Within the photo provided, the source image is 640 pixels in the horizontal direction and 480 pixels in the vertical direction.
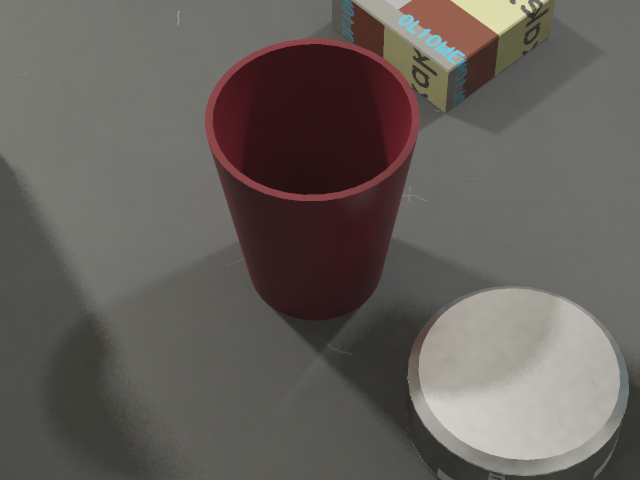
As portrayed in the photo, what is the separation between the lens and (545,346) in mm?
601

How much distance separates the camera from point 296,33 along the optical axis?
2.462ft

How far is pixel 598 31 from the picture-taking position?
0.749 m

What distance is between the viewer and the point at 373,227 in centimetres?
59.9

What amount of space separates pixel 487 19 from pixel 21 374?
266 millimetres

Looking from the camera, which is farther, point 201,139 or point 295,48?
point 201,139

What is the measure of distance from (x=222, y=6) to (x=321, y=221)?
0.715 ft

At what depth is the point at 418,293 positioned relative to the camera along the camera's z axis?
2.161ft

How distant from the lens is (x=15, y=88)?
731 millimetres

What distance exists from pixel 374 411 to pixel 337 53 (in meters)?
0.144

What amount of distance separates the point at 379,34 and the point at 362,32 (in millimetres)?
13

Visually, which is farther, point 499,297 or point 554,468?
point 499,297

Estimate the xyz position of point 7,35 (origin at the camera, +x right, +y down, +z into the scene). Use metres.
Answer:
(-0.152, -0.099, 0.752)

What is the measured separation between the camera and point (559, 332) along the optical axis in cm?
60.4

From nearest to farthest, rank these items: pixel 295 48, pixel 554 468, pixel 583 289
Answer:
pixel 554 468 → pixel 295 48 → pixel 583 289

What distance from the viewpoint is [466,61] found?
0.702 metres

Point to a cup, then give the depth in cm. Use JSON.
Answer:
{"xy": [313, 147], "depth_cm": 65.2}

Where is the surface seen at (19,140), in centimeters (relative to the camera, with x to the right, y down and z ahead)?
(-13.8, -4.6, 71.2)
